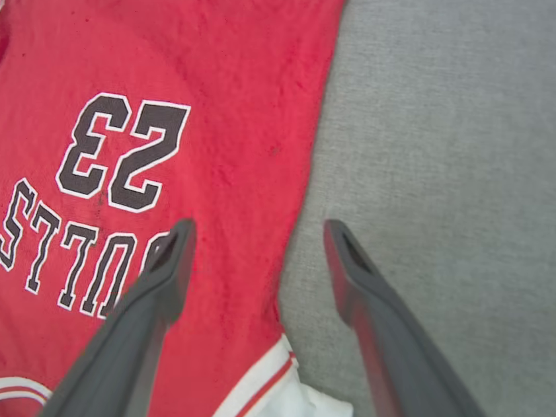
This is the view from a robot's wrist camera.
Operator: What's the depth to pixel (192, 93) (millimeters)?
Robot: 229
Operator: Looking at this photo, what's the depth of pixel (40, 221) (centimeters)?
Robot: 22.6
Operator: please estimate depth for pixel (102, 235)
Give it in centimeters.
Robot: 21.7
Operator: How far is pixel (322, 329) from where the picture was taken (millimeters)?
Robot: 191
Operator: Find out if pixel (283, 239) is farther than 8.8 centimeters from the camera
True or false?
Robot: True.
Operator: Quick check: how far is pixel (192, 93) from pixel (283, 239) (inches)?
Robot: 4.9
